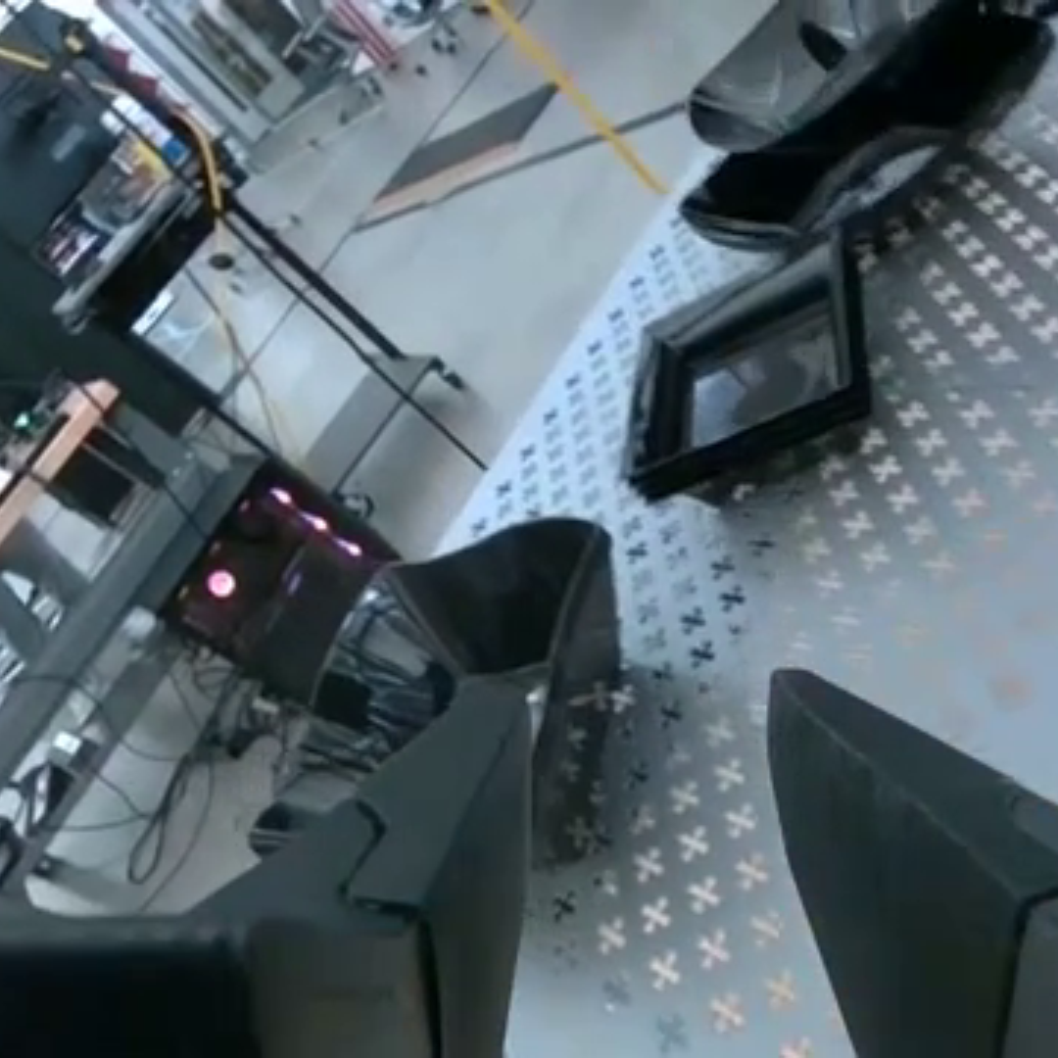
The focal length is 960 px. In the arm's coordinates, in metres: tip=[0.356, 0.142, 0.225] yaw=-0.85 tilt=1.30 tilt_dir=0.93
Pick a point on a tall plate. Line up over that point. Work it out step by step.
Tall plate: pixel (518, 630)
Where the gripper would land: (906, 961)
Offset right in the image ≈ -0.064 m
Offset up in the image ≈ 0.094 m
Image right, in the arm's axes = (cos(yaw), sin(yaw)) = (cos(-0.85), sin(-0.85)) = (0.660, -0.751)
Image up, in the arm's axes = (-sin(yaw), cos(yaw)) = (0.751, 0.660)
Move = offset right · image right + offset up · image up = -0.064 · (0.660, -0.751) + 0.094 · (0.751, 0.660) = (0.028, 0.110) m
New position = tip + move = (0.356, 0.142) + (0.028, 0.110) = (0.384, 0.252) m
Distance to move = √(0.028² + 0.110²) = 0.114 m
Lined up already (within 0.02 m)? 0.114 ≥ 0.02, so no
